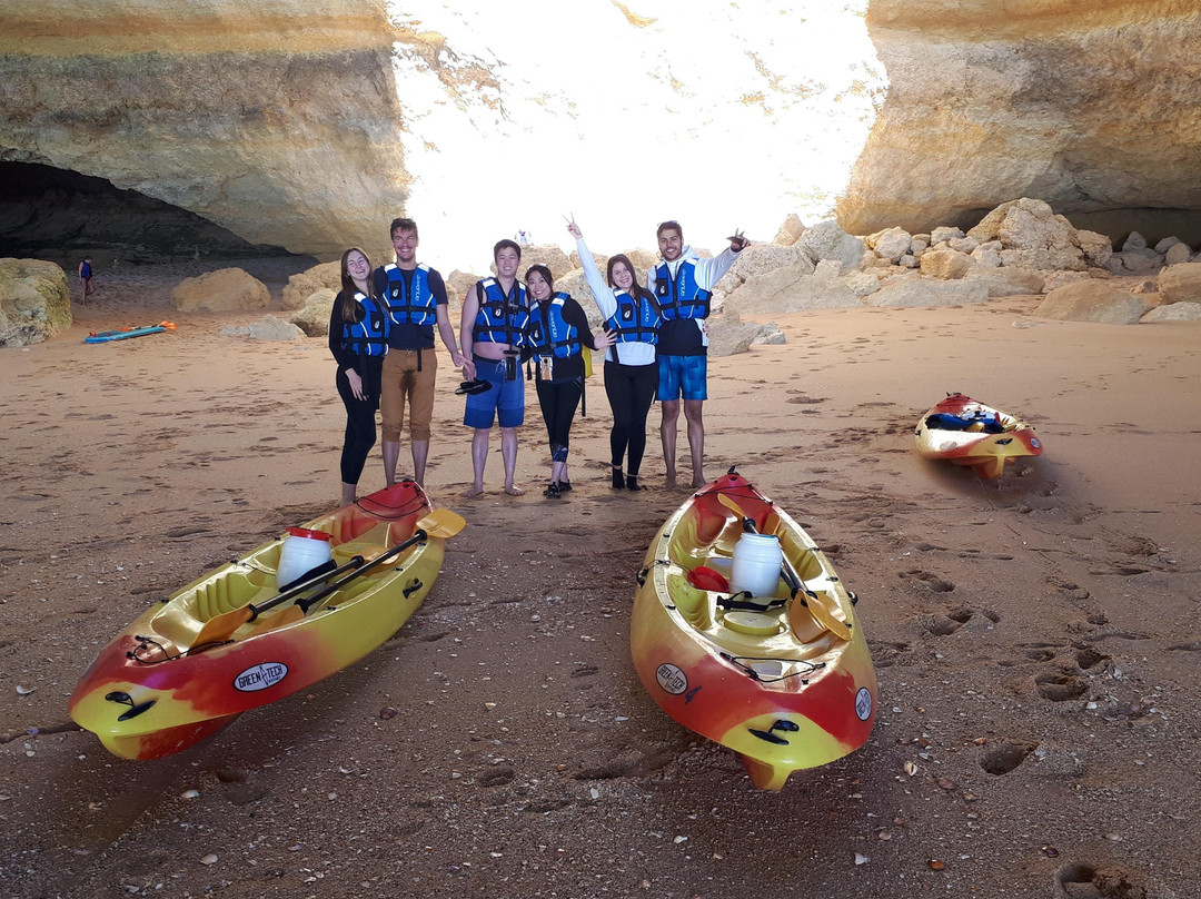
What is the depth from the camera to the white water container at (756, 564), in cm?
339.5
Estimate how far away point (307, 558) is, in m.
3.639
